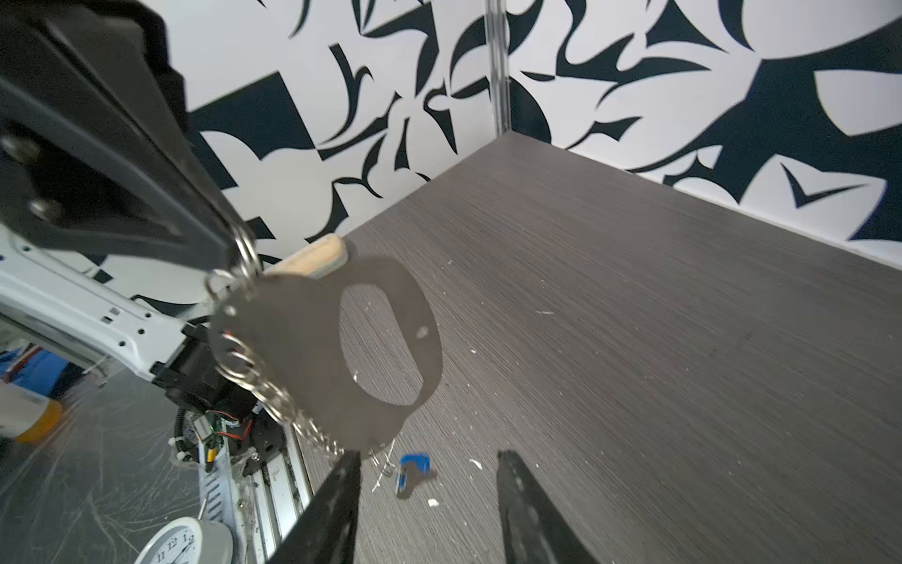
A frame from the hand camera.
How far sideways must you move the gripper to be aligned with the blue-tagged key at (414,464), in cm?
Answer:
1.6 to the left
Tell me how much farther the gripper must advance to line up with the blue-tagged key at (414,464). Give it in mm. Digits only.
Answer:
181
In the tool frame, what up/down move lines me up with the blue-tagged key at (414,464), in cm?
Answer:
25.6 down
